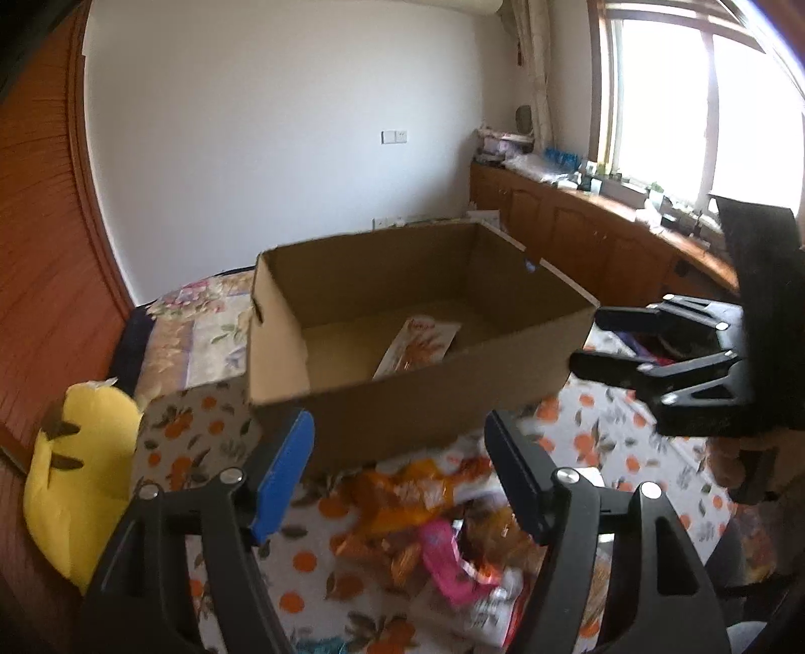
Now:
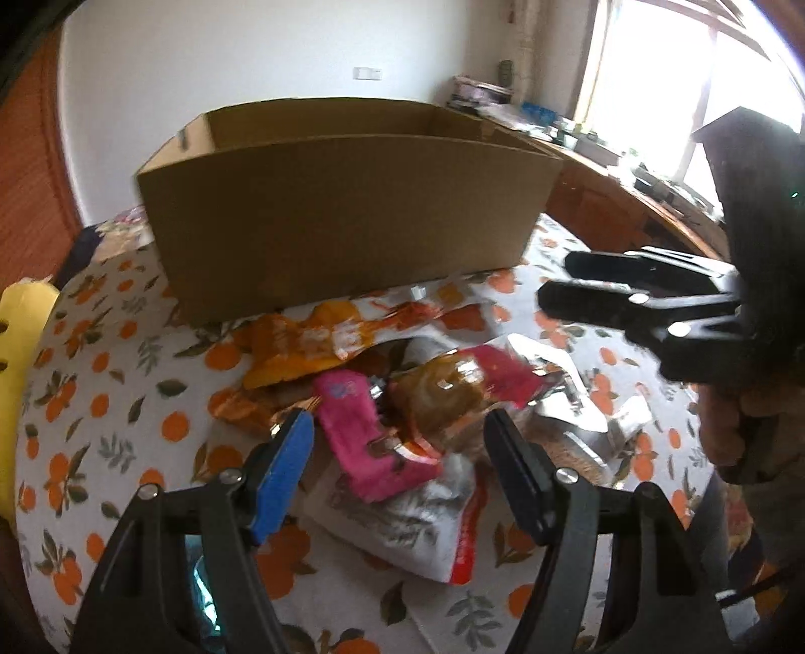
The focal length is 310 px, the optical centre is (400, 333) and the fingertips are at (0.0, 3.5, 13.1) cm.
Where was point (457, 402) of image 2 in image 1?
[512, 541]
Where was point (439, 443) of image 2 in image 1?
[500, 566]
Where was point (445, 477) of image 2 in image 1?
[503, 585]
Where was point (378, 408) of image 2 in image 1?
[460, 547]
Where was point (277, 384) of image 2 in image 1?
[387, 533]
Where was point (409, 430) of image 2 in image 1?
[482, 562]
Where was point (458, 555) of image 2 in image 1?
[510, 628]
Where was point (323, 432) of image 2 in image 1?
[424, 566]
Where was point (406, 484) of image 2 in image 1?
[479, 594]
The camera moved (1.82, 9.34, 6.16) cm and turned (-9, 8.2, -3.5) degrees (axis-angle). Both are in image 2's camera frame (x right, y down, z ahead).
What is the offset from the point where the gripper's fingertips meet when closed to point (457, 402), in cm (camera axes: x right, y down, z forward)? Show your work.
Match in image 1: (512, 541)
Lens distortion: too large to triangulate
Estimated depth ≈ 15.1 cm
Right of the camera ≈ 2.9 cm
Down from the camera ≈ 3.5 cm
From the fingertips = (right, down, depth) - fingertips = (2.9, 3.5, 15.1) - (0.0, 3.5, 13.1) = (2.9, 0.0, 2.0) cm
Between the fingers? no
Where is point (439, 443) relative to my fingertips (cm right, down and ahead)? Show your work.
Match in image 1: (500, 566)
Lens distortion: too large to triangulate
Estimated depth ≈ 14.6 cm
Right of the camera ≈ 2.0 cm
Down from the camera ≈ 5.5 cm
From the fingertips = (right, down, depth) - fingertips = (2.0, 5.5, 14.6) - (0.0, 3.5, 13.1) = (2.0, 2.0, 1.5) cm
Between the fingers? no
